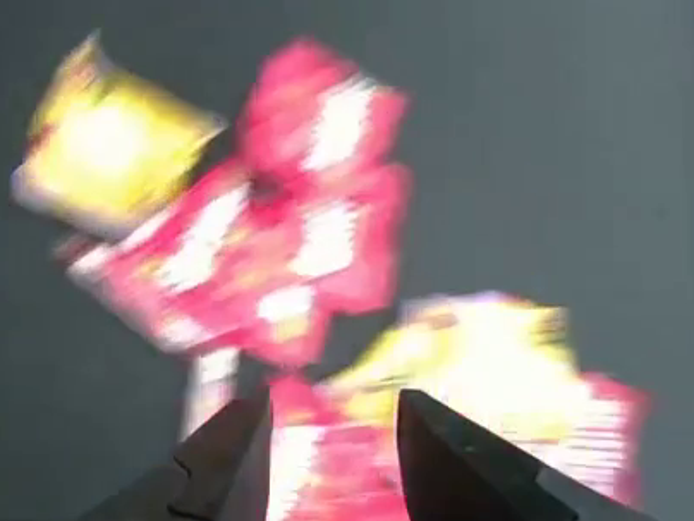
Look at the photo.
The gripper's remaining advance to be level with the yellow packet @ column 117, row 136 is 180 millimetres.
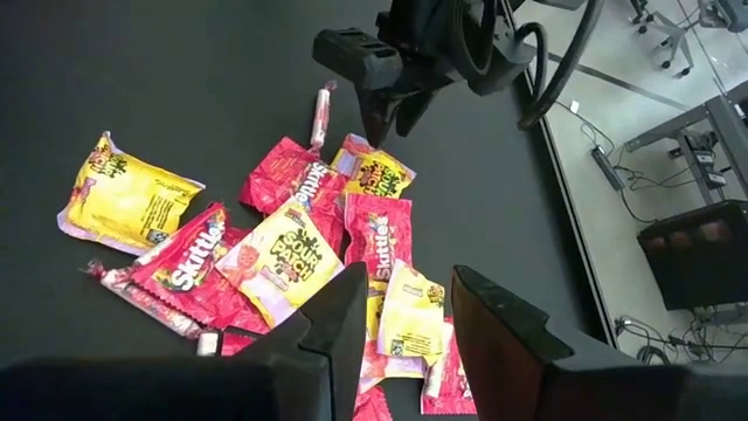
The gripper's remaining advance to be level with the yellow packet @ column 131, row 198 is 152 millimetres.
